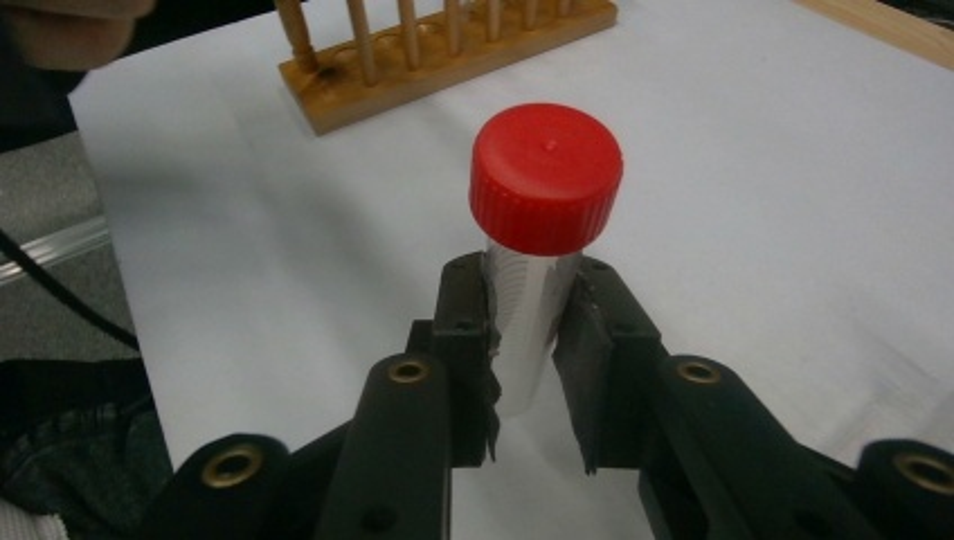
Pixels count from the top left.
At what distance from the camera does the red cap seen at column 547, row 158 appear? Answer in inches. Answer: Around 2.1 inches.
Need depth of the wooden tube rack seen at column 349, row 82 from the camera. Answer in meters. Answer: Its depth is about 0.313 meters.
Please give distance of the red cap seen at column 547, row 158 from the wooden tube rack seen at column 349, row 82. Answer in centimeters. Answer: Around 29.5 centimeters, point to point.
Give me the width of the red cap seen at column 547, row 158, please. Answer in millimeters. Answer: Looks like 16 millimeters.
